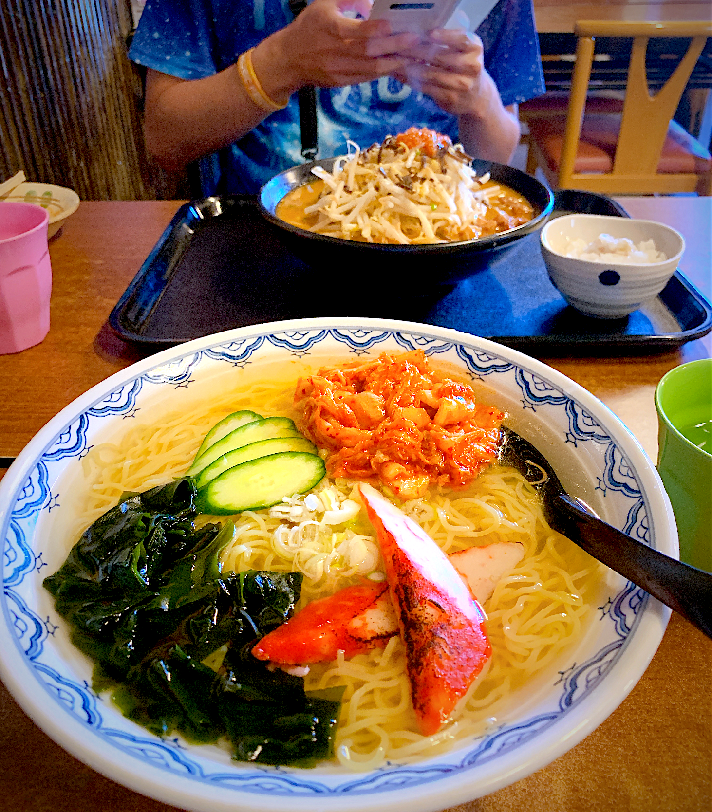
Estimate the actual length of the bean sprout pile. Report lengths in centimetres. 14.4
